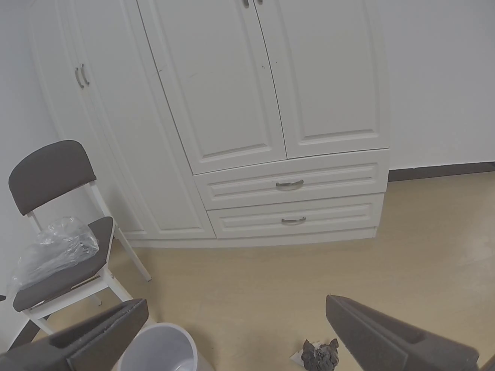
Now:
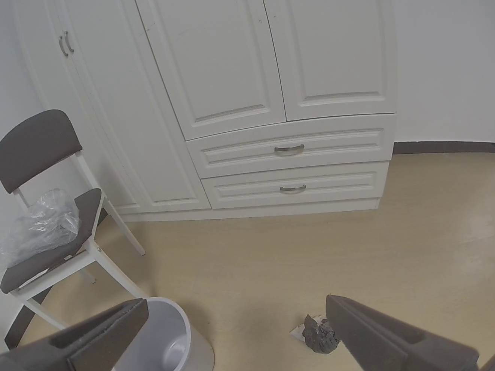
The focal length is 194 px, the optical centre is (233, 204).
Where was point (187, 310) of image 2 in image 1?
[193, 335]
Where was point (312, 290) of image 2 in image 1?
[312, 317]
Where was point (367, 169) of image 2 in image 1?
[363, 201]
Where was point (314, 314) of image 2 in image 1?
[313, 340]
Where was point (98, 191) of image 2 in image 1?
[110, 219]
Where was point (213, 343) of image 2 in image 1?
[217, 367]
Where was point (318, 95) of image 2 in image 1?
[316, 135]
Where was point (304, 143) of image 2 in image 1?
[303, 179]
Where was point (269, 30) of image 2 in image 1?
[270, 76]
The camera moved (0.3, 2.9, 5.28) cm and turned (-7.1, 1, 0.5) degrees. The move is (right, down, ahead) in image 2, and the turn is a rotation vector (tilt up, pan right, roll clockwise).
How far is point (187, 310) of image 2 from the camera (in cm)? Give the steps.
Match in image 1: (193, 335)
Lens distortion: too large to triangulate
Depth by eye: about 65.0 cm
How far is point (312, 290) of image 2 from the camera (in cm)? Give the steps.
Match in image 1: (312, 317)
Lens distortion: too large to triangulate
Depth by eye: about 59.3 cm
